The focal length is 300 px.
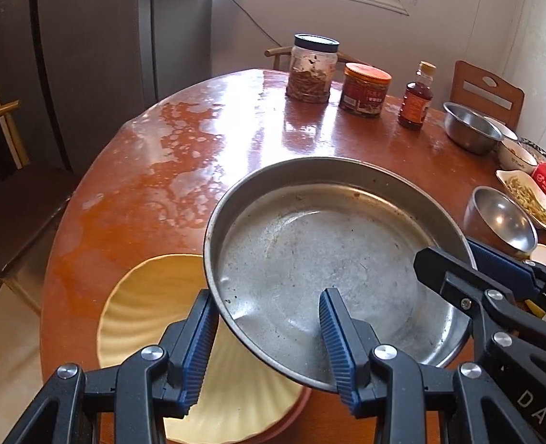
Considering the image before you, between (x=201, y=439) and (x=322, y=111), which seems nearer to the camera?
(x=201, y=439)

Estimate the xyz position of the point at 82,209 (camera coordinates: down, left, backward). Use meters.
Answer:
(-0.015, 0.234, -0.309)

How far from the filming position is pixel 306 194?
0.17m

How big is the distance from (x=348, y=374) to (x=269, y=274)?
0.07m

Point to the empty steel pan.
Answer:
(322,263)

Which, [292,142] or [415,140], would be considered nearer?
[292,142]

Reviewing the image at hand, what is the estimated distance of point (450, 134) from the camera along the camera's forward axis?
56.6 centimetres

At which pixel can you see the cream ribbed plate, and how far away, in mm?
[140,307], 210 mm

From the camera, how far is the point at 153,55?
789mm

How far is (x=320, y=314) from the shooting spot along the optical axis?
0.385 feet

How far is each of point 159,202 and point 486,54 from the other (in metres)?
1.67

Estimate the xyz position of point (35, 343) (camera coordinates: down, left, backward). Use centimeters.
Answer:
(47.9, 92.9, -79.9)

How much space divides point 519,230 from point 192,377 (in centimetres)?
43.6

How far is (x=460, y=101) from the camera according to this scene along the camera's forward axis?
103.7cm

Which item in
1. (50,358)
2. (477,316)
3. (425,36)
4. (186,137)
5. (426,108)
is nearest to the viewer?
(477,316)

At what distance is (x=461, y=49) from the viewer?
3.522ft

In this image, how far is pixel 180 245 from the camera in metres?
0.29

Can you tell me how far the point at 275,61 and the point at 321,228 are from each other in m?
1.25

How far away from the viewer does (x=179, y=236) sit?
0.988 ft
